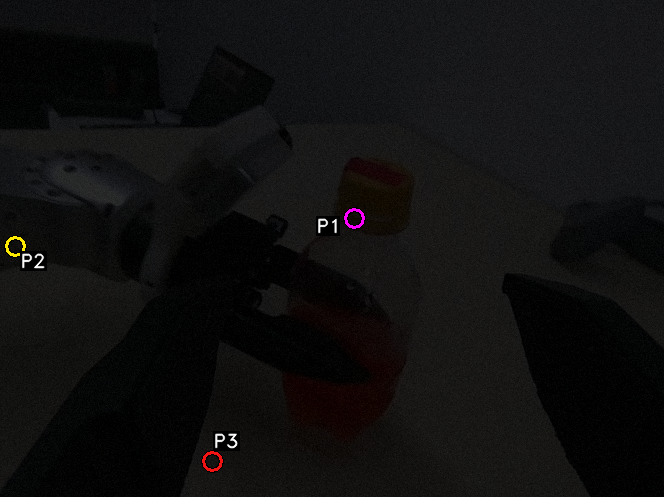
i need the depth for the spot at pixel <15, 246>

20.4 cm

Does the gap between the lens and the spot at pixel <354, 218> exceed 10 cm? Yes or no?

yes

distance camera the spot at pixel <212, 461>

23.0 cm

